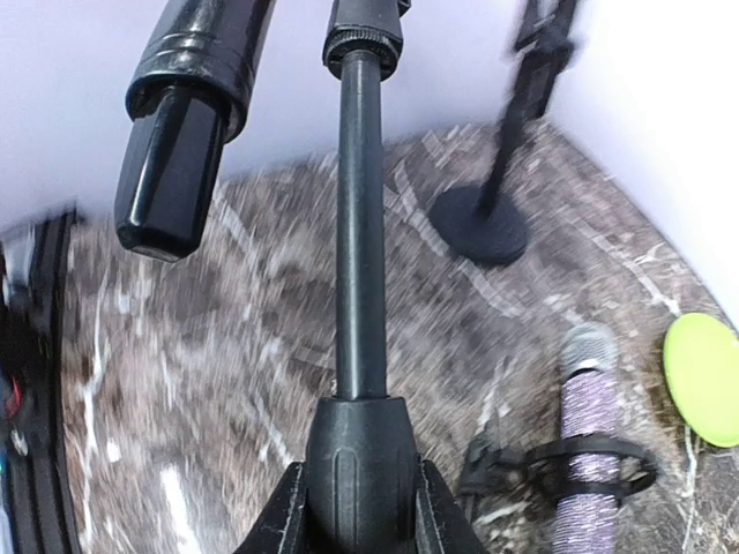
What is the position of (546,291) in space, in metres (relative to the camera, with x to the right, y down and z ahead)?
(0.184, 0.013, 0.358)

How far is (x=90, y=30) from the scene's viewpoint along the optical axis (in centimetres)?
27.5

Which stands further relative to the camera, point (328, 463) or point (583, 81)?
point (583, 81)

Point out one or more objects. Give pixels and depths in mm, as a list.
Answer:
- tabletop [208,381]: 296 mm
- stand [360,231]: 88 mm
- black microphone [185,104]: 74 mm

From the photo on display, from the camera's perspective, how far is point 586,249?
0.392 m

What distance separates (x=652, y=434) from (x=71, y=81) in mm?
664

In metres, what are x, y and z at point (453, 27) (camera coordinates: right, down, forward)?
(0.124, -0.330, 0.440)

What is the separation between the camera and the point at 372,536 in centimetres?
6.3

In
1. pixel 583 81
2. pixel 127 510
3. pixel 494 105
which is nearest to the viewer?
pixel 127 510

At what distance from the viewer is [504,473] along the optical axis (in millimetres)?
259

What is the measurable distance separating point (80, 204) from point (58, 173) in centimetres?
5.5

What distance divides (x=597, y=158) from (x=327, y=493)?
24.75 inches

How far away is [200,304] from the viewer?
339 mm

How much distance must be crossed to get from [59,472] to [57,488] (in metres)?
0.014

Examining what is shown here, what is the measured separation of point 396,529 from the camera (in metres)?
0.066

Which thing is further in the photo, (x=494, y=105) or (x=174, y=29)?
(x=494, y=105)

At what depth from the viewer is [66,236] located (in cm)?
38.4

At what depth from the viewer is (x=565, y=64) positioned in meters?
0.230
